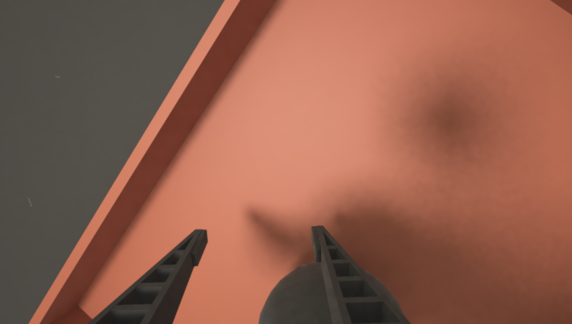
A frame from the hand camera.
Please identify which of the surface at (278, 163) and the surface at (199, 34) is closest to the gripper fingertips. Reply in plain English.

Looks like the surface at (278, 163).

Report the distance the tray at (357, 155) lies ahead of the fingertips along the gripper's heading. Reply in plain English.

0.029 meters in the pointing direction.

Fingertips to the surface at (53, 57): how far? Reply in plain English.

About 0.177 meters from the surface at (53, 57).

